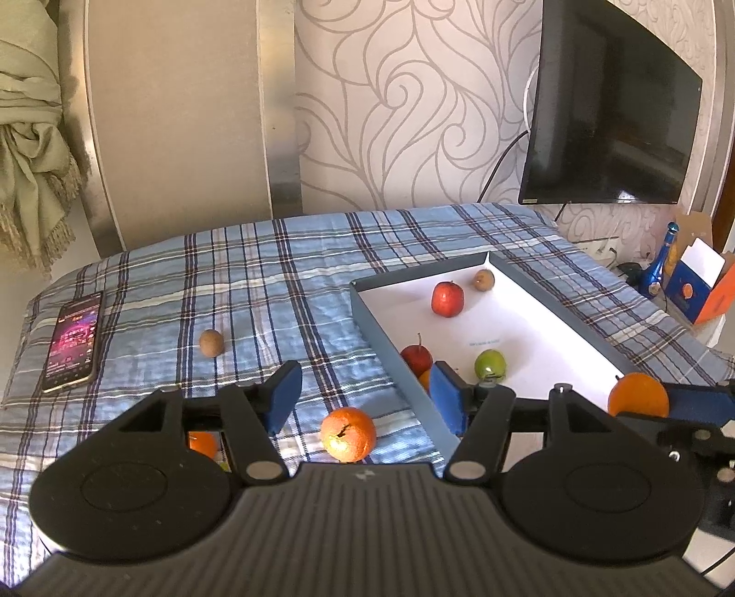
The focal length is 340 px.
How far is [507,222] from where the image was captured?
52.8cm

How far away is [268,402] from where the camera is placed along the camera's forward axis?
0.332 feet

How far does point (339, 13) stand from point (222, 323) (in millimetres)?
512

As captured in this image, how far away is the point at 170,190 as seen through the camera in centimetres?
47.6

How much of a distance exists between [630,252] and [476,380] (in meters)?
1.262

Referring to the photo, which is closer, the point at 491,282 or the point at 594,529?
the point at 594,529

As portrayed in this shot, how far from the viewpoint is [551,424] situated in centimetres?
7.0

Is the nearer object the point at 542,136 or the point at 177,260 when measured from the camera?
the point at 177,260

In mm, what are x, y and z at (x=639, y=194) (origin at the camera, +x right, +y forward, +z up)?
(849, 788, 294)

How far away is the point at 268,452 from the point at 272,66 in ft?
1.676

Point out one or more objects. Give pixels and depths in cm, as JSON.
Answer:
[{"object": "box wall", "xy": [395, 363], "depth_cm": 25.1}, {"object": "TV", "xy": [611, 115], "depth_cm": 59.1}, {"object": "phone", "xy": [74, 341], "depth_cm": 27.9}, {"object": "loose orange", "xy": [348, 434], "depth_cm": 20.7}, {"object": "brown fruit", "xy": [212, 342], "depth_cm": 28.5}]

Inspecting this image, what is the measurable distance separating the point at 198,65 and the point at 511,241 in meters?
0.544

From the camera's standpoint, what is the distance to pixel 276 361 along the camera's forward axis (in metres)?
0.289

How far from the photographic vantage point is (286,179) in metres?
0.522

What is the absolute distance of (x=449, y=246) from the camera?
0.469 m

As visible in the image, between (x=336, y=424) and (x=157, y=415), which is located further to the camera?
(x=336, y=424)

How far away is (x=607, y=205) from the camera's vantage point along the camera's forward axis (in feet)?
2.887

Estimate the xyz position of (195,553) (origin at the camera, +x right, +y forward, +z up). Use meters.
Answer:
(-0.027, 0.036, -0.041)
